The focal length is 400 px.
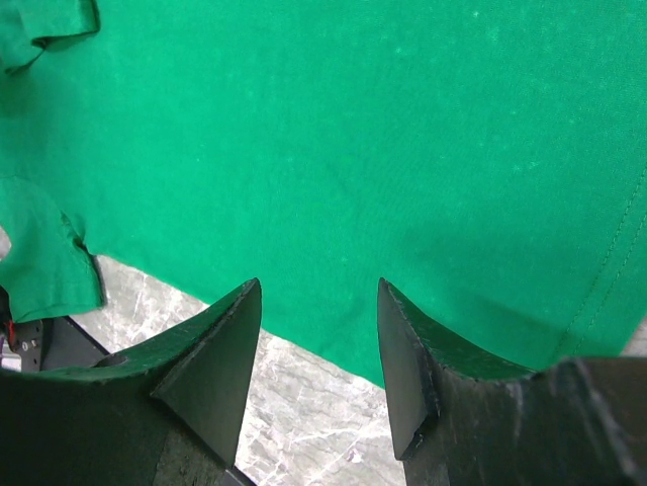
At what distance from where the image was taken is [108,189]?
32.5 cm

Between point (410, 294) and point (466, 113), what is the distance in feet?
0.290

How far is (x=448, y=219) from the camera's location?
0.608 feet

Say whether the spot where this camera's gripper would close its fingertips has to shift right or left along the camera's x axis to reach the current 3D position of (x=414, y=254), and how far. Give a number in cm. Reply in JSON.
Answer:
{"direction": "right", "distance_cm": 4.6}

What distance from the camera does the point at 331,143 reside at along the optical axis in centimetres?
21.3

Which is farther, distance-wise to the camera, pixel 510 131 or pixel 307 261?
pixel 307 261

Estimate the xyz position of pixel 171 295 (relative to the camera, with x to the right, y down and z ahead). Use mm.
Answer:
(-122, 41, 302)

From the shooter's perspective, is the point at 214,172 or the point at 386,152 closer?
the point at 386,152

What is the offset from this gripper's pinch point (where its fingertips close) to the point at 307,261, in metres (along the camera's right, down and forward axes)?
(-0.008, -0.006, 0.081)

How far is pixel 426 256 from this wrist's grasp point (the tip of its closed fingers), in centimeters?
6.8

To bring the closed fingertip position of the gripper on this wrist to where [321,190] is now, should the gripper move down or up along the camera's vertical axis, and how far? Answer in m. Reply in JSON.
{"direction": "up", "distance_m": 0.046}

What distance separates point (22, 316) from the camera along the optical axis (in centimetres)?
41.9

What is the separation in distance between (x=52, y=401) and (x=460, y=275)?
0.168 m

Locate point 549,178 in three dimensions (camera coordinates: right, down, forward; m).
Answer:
(0.089, -0.025, 0.162)

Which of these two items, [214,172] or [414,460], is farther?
[214,172]

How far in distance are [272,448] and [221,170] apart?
0.186 meters

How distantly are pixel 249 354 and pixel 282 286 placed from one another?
4.46 inches

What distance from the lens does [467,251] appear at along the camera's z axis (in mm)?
183

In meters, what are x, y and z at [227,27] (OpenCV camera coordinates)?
(-0.063, -0.129, 0.240)

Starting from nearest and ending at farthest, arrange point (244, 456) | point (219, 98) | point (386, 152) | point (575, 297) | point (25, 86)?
point (575, 297), point (386, 152), point (219, 98), point (244, 456), point (25, 86)

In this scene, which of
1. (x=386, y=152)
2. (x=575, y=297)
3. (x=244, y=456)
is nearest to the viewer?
(x=575, y=297)

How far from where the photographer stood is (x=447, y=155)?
0.598ft

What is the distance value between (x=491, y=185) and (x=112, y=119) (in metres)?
0.289

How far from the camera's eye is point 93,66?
1.041ft

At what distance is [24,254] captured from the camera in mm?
400

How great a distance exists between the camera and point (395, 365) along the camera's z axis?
0.103 metres
